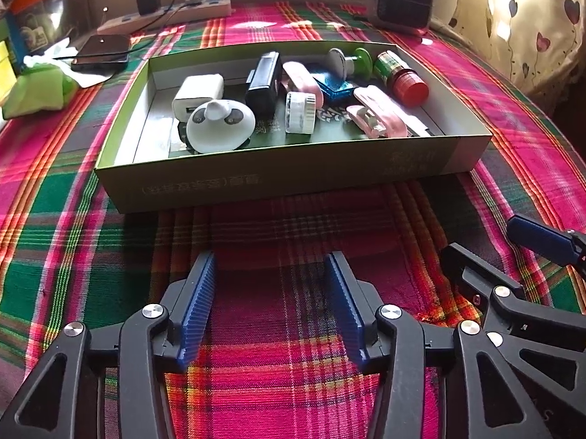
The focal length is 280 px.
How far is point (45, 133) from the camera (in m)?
0.208
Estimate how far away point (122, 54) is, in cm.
29.1
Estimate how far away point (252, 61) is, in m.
0.230
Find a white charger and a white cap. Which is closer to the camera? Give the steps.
White charger: at (198, 89), depth ≈ 19.2 cm
White cap: at (298, 103), depth ≈ 16.8 cm
Comparison: 16.8 < 19.2
Closer to the camera: white cap
